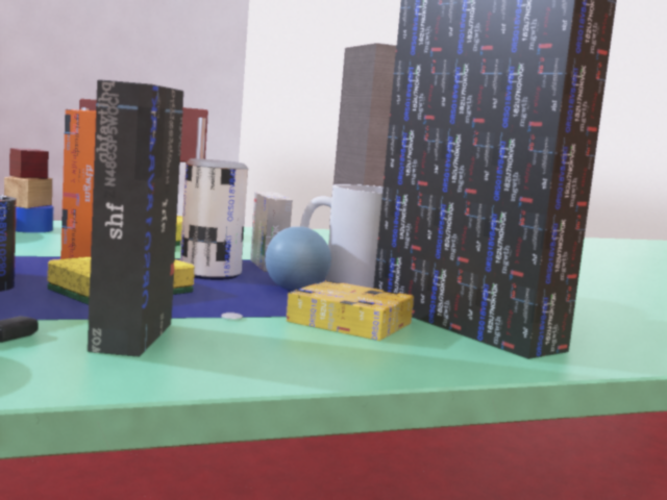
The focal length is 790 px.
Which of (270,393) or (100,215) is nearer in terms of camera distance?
(270,393)

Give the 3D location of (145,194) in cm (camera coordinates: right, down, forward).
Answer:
(-12.7, -3.8, 53.1)

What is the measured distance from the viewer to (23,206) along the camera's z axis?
1.010 meters

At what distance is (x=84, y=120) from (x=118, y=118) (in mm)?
308

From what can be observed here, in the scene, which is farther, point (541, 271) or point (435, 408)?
point (541, 271)

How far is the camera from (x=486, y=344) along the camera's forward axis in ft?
2.168

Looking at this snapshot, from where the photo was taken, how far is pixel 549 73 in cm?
60.1

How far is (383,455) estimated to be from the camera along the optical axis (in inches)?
80.44

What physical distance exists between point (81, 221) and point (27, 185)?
0.227 m

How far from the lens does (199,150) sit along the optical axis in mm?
2687

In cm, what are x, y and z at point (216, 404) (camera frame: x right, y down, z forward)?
(-7.2, 9.4, 48.0)

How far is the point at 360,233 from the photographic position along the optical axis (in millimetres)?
788

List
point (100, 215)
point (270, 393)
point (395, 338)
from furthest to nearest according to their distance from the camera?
1. point (395, 338)
2. point (100, 215)
3. point (270, 393)

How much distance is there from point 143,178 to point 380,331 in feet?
0.756

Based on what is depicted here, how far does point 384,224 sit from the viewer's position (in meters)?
0.759

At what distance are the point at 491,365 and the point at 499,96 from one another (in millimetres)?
217

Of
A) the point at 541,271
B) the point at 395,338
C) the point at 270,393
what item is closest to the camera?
the point at 270,393

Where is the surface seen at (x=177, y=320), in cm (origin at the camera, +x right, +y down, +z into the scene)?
(-13.0, 5.9, 65.5)

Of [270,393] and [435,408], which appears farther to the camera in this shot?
[435,408]

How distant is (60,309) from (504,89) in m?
0.407

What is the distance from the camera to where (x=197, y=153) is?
105.92 inches

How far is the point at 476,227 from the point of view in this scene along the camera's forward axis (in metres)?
0.664

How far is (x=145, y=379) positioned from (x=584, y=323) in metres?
0.454
